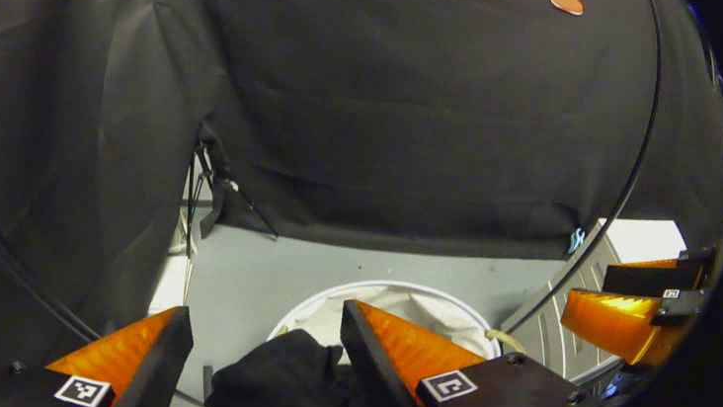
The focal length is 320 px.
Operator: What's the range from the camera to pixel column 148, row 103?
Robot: 64.3 centimeters
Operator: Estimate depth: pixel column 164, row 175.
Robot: 75.9 centimeters
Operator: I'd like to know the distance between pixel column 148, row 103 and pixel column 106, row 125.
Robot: 17.0 centimeters
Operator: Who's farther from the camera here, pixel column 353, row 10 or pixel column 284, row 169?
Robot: Pixel column 284, row 169
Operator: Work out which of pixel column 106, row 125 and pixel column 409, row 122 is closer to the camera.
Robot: Pixel column 106, row 125
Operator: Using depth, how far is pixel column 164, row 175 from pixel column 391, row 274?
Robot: 84.8 centimeters
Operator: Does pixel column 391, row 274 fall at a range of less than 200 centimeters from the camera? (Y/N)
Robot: Y
